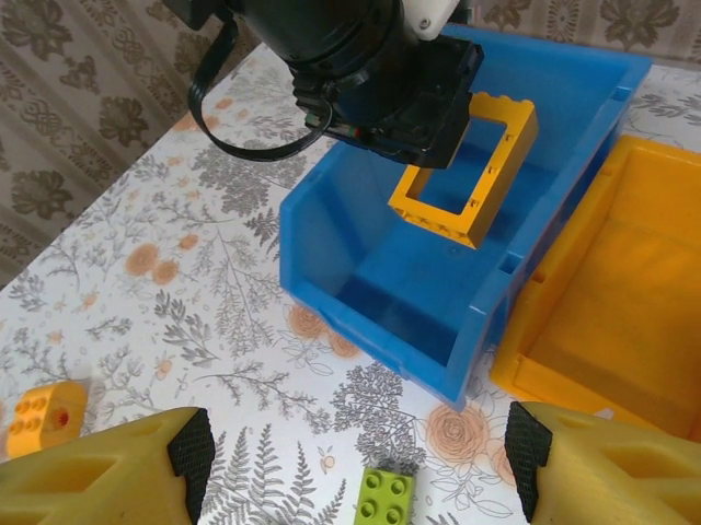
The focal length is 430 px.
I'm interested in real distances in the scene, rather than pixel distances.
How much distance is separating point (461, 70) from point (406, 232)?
0.588 feet

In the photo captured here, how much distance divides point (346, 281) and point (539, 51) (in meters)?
0.224

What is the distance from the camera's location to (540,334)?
0.986 feet

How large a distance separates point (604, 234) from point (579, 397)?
0.477 ft

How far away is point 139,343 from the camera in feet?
1.305

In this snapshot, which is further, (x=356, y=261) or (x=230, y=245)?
(x=230, y=245)

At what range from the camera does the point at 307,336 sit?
0.355 m

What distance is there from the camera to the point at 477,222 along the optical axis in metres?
0.276

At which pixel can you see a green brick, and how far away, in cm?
[383, 497], 26.2 cm

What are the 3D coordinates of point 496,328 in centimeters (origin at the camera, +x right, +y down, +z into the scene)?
(8.6, 4.0, 25.6)

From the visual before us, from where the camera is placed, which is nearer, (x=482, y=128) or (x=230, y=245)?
(x=482, y=128)

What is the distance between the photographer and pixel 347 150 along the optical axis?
0.979 feet

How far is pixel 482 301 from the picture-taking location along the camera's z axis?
21.2 cm

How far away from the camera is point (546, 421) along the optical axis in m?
0.079

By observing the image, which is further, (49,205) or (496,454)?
(49,205)

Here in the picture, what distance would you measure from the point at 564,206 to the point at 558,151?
126mm

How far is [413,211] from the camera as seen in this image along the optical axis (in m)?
0.292

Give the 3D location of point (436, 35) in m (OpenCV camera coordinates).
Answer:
(0.042, -0.117, 0.218)
